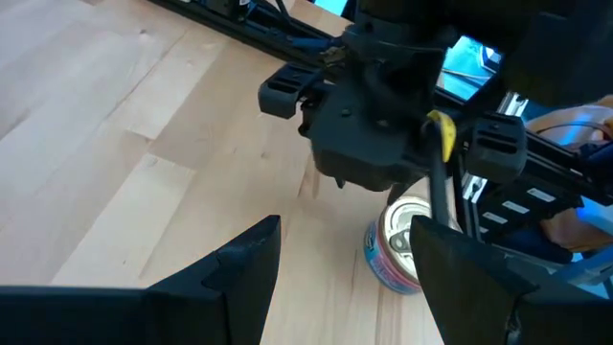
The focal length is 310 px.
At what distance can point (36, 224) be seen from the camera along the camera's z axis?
0.206 meters

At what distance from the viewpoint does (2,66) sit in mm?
257

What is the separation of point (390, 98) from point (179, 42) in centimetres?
28.8

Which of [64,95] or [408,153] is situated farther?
[64,95]

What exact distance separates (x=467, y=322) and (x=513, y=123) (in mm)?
171

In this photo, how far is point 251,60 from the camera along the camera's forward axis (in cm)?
37.2

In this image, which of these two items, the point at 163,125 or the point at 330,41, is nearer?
the point at 163,125

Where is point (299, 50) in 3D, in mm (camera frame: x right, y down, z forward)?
(-13, -158, 388)

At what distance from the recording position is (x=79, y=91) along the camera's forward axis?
10.60 inches

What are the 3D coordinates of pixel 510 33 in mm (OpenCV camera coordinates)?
(86, -61, 131)

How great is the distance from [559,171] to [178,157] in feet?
1.513

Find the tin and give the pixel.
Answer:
(397, 243)

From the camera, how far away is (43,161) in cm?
22.9

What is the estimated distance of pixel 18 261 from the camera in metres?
0.192

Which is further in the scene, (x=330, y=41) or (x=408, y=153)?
(x=330, y=41)

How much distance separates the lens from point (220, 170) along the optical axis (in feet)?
0.913

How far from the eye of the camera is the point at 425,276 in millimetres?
87

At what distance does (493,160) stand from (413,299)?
156 millimetres
